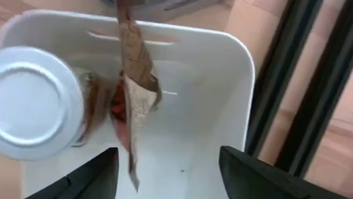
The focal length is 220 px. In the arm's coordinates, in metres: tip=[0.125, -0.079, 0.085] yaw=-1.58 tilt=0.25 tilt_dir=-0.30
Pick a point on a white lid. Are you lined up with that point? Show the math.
White lid: pixel (22, 102)
Where the gripper would land: (157, 129)
Offset right in the image ≈ -0.062 m
Offset up in the image ≈ 0.028 m
Image right, in the arm's axes = (cos(yaw), sin(yaw)) = (cos(-1.58), sin(-1.58)) = (-0.009, -1.000)
Image up, in the arm's axes = (-sin(yaw), cos(yaw)) = (1.000, -0.009)
Move = offset right × image right + offset up × image up = -0.062 × (-0.009, -1.000) + 0.028 × (1.000, -0.009) = (0.029, 0.062) m
Target = tip + move = (0.125, -0.079) + (0.029, 0.062) = (0.154, -0.017) m
Length of the move = √(0.029² + 0.062²) = 0.068 m
Lined up (within 0.02 m)? 0.068 ≥ 0.02, so no
